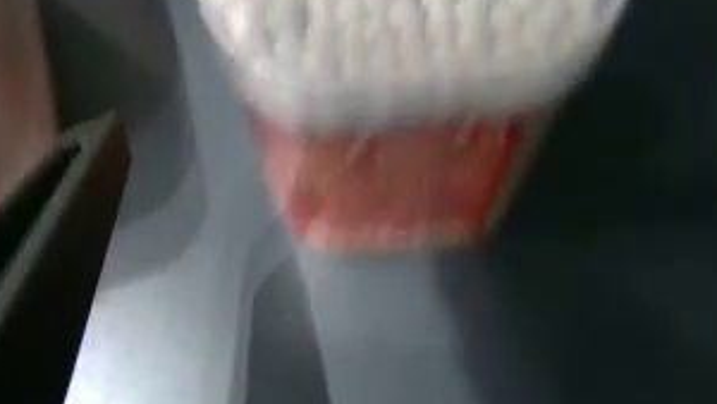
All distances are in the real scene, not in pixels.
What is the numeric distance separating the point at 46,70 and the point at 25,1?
1.8 centimetres

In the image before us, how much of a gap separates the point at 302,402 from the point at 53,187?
0.263 ft

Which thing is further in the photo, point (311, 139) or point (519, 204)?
point (519, 204)

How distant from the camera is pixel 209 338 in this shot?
173mm

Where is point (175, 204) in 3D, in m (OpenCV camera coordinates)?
(-0.043, 0.001, 0.185)

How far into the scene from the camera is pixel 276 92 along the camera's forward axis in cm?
12.1

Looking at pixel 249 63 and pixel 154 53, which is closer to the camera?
pixel 249 63

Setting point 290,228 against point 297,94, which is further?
point 290,228

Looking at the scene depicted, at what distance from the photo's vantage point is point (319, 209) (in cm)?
16.4

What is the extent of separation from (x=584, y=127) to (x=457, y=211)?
46 mm

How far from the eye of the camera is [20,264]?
0.093m

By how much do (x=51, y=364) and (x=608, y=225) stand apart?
0.128 metres

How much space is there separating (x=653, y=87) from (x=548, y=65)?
91 millimetres

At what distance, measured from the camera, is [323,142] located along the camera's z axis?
0.131m

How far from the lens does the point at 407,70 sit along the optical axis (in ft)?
0.382

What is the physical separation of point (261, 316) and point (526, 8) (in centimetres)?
9.1

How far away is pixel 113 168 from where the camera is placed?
118 millimetres

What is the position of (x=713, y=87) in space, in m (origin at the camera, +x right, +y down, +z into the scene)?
(0.089, -0.029, 0.196)

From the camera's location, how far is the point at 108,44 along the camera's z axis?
205 mm

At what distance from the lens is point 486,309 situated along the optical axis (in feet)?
0.572

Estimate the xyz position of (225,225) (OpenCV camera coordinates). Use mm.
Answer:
(-30, 5, 182)
